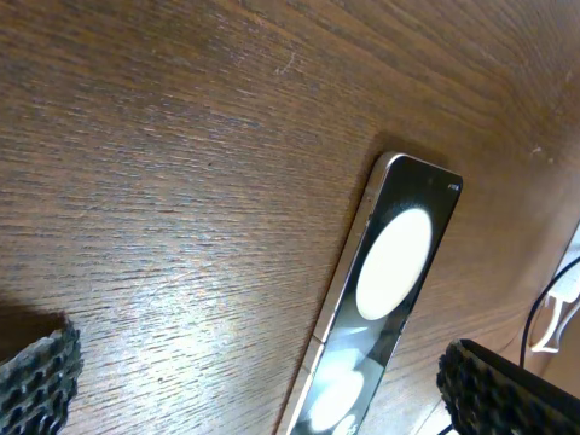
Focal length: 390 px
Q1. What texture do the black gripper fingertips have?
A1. They have a bumpy texture of small raised shapes.

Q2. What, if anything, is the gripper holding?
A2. Nothing

Q3. Measure the surface at column 34, row 117 to the surface at column 508, row 97, straight line. A rough figure will do. Reply in plain English.
A3. The surface at column 34, row 117 and the surface at column 508, row 97 sit about 231 mm from each other.

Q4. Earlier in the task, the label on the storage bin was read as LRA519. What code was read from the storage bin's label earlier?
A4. The code on the storage bin's label was LRA519.

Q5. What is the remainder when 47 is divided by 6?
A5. 5

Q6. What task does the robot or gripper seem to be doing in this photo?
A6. Reaching to pick up a phone

